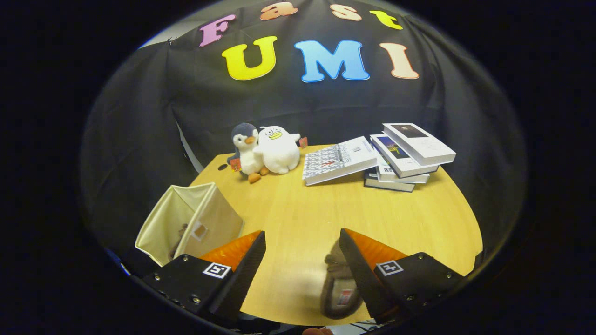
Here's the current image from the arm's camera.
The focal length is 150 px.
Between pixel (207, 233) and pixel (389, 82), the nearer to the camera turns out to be pixel (207, 233).
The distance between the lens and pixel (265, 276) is 26 centimeters.
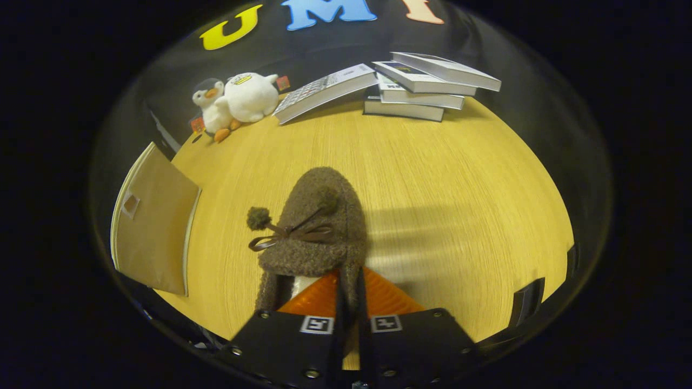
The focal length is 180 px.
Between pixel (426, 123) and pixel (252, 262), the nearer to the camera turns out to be pixel (252, 262).
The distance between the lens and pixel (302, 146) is 30 centimeters.
